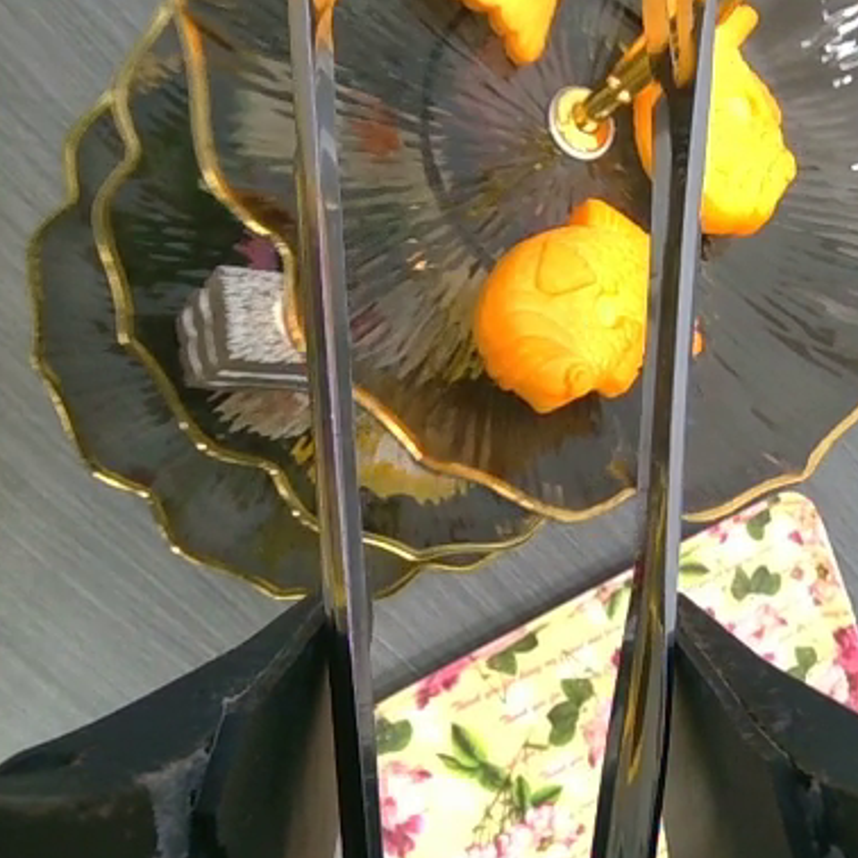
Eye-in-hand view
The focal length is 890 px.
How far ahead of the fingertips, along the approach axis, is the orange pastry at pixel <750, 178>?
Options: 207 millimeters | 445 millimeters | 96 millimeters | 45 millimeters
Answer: 96 millimeters
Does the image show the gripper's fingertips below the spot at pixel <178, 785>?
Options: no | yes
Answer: no
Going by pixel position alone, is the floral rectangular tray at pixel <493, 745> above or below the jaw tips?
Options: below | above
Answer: below
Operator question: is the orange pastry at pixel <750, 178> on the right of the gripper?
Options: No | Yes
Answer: Yes
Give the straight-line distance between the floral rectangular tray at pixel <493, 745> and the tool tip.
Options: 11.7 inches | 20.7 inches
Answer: 11.7 inches
